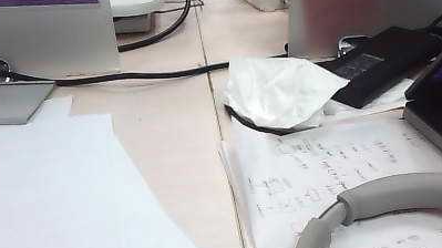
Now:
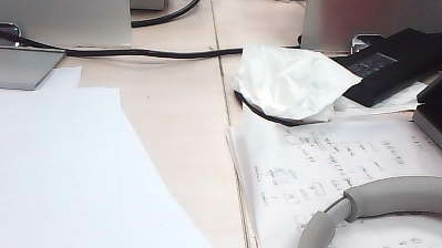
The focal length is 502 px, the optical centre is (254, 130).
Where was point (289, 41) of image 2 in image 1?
[277, 50]
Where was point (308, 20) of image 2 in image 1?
[293, 28]
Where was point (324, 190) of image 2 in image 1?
[318, 196]
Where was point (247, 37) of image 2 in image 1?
[235, 50]
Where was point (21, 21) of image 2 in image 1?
[11, 56]
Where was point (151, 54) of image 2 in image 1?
[140, 77]
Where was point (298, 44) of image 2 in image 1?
[285, 53]
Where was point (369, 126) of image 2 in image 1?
[360, 128]
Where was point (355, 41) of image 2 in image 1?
[341, 44]
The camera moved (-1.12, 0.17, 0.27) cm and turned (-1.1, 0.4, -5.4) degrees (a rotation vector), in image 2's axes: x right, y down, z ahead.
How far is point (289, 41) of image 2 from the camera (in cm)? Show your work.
In image 1: (277, 50)
Lens distortion: small
Corrected for the turn = (277, 50) rotated by (1.1, -0.4, 5.4) degrees = (281, 42)
Shift in x = 281 - 289 = -8 px, too small to triangulate
Depth ~ 66.4 cm
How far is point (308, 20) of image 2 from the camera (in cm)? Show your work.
In image 1: (293, 28)
Lens distortion: small
Corrected for the turn = (293, 28) rotated by (1.1, -0.4, 5.4) degrees = (300, 22)
Shift in x = 300 - 308 = -8 px, too small to triangulate
Depth ~ 61.5 cm
